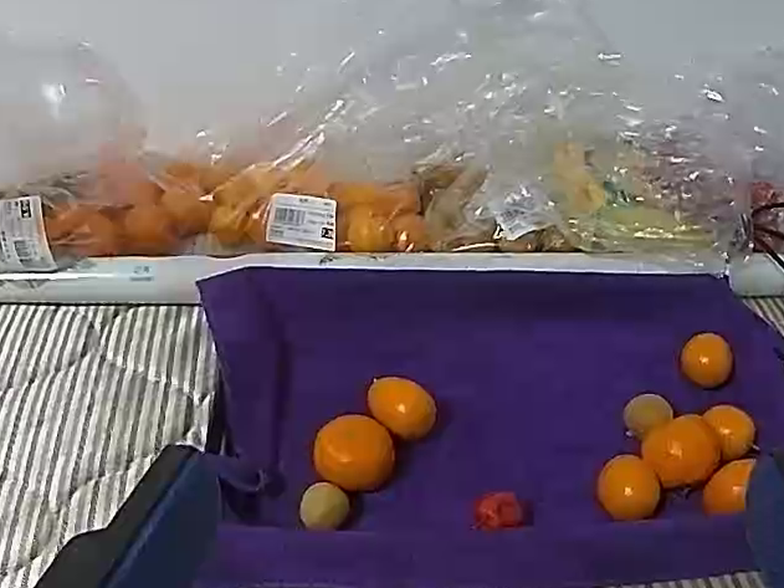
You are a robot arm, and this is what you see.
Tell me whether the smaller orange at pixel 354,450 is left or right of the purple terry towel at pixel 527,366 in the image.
Left.
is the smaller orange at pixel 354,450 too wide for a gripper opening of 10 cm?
Nope.
